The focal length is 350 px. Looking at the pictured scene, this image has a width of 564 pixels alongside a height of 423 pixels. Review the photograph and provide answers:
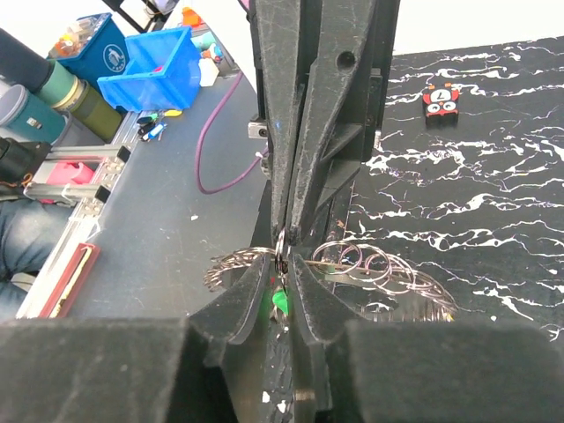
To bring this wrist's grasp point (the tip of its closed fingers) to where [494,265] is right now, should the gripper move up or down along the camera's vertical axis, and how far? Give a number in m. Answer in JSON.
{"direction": "down", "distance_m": 0.044}

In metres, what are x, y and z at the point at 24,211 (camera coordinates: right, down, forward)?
(-0.631, -0.010, 0.835)

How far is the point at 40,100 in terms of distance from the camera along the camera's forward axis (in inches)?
74.79

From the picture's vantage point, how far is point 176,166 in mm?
726

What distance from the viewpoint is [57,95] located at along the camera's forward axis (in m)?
1.928

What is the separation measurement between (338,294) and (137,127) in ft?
2.146

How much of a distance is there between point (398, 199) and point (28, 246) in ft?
2.765

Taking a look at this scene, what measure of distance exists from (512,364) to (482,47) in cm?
72.5

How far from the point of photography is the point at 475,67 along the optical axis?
1.912 feet

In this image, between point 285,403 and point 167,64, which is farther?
point 167,64

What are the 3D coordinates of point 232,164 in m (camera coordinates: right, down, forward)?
(-0.098, -0.098, 0.673)

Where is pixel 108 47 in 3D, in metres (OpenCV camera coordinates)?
(-1.046, -1.011, 2.060)

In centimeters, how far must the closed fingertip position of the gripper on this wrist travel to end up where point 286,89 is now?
7.5

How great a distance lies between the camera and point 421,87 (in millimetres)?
601

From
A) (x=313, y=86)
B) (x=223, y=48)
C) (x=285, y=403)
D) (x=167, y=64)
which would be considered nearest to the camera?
(x=313, y=86)

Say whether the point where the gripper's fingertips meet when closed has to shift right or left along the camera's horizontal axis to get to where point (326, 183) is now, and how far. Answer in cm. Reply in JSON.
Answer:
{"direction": "right", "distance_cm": 2.4}

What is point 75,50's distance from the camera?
77.00 inches

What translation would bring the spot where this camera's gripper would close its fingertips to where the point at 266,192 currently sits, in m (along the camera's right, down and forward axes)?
(-0.026, -0.059, 0.460)

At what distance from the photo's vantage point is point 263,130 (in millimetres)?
213

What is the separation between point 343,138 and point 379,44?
0.165 feet

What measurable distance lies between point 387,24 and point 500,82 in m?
0.506

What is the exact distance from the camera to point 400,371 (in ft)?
0.099

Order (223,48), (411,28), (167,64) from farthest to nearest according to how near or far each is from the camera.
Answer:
1. (223,48)
2. (167,64)
3. (411,28)

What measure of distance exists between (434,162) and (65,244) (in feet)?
2.421

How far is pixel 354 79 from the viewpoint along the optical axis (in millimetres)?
164

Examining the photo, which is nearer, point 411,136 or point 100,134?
point 411,136

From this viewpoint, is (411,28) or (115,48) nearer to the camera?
(411,28)
